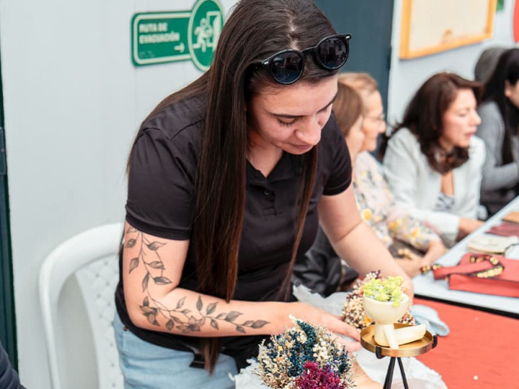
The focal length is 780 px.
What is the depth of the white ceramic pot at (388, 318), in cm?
136.9
